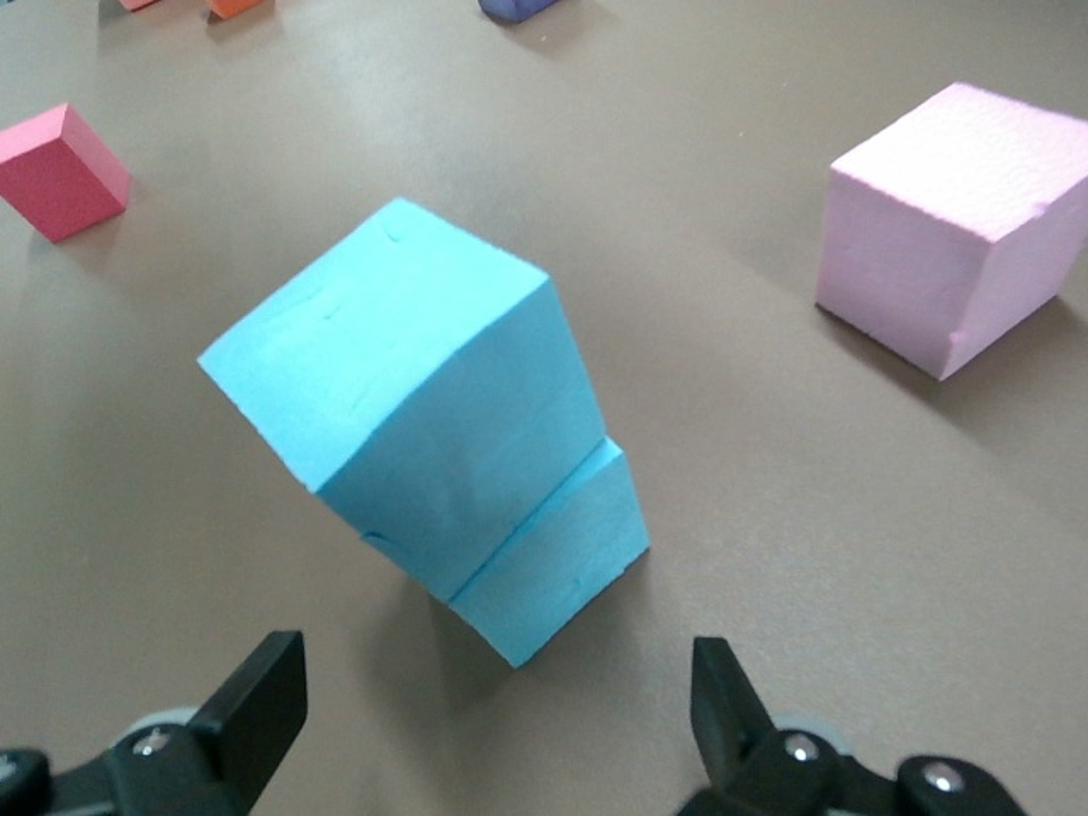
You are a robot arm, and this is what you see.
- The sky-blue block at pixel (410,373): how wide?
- I'd put it at 7.6 centimetres.
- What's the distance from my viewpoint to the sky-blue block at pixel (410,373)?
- Close to 11.7 centimetres.
